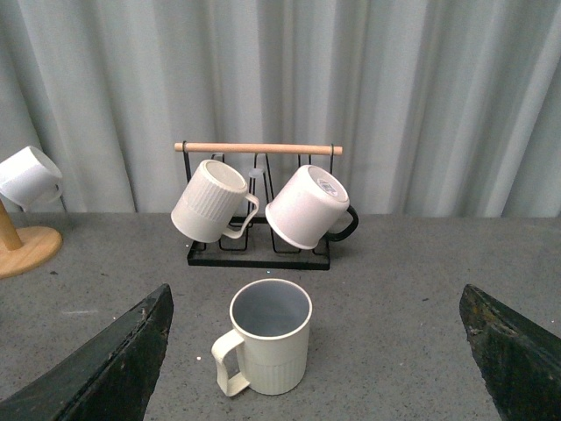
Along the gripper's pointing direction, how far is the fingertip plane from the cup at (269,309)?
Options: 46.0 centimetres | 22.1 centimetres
22.1 centimetres
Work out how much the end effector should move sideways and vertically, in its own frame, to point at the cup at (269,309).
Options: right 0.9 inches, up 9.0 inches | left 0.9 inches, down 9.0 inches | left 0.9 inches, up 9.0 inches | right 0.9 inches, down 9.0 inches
left 0.9 inches, down 9.0 inches
